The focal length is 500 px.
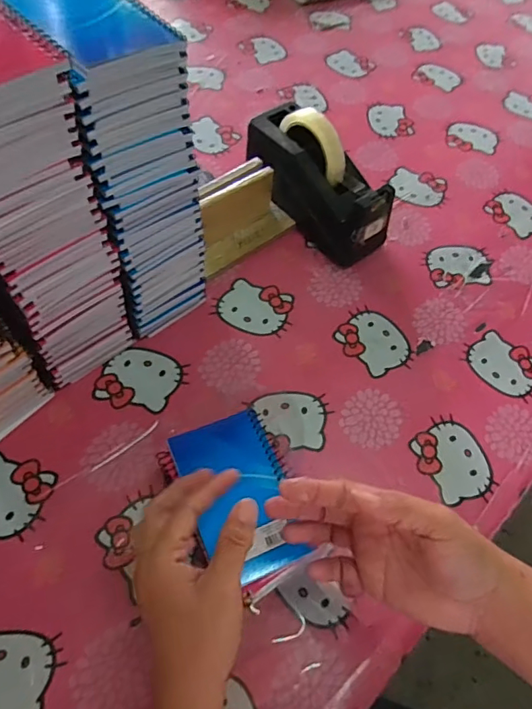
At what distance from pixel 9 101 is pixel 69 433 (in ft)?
0.984

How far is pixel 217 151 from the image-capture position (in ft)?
2.323

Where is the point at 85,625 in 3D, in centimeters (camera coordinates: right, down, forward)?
(-14.7, 22.1, 40.3)

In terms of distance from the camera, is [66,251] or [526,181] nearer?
[66,251]

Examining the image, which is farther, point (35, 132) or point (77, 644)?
point (77, 644)

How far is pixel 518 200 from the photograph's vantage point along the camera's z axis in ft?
2.330

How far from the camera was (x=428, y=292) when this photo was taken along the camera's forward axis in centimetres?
61.4

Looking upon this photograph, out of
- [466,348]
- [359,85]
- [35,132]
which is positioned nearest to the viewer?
[35,132]

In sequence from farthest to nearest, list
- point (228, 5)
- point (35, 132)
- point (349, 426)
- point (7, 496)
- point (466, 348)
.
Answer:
point (228, 5), point (466, 348), point (349, 426), point (7, 496), point (35, 132)

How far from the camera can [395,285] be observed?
614mm

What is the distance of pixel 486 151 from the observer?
765mm

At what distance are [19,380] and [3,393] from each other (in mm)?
18

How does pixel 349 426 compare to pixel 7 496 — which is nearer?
pixel 7 496

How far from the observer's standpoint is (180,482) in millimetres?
344

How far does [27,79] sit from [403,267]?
0.469m

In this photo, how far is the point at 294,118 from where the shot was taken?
58.2 cm

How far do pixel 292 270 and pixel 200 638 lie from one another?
0.439 meters

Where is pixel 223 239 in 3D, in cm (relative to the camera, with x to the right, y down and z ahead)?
(-5.1, -14.0, 59.9)

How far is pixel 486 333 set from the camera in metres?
0.591

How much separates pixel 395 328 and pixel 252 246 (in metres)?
0.202

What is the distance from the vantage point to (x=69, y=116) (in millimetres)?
317

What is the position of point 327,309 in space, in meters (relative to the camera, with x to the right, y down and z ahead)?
(0.073, -0.053, 0.586)

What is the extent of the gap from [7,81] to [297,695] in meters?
0.472
